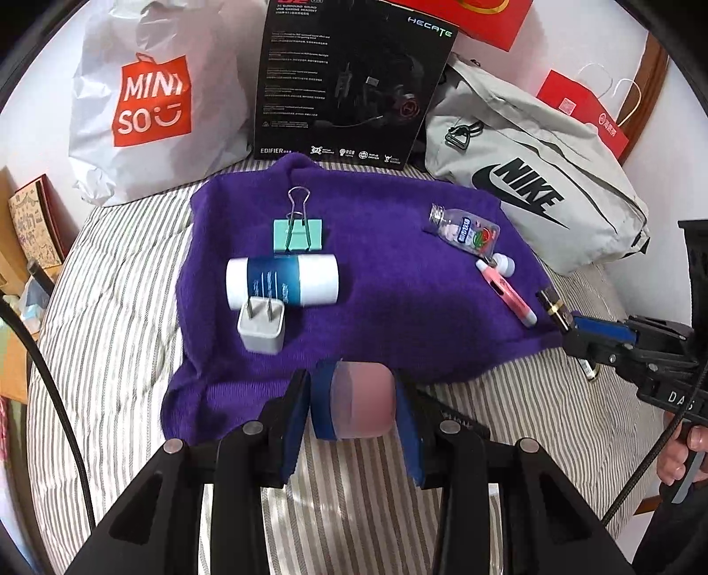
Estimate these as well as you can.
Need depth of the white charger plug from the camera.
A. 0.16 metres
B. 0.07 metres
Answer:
A.
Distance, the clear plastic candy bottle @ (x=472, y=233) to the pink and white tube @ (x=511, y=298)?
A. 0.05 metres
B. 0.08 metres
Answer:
B.
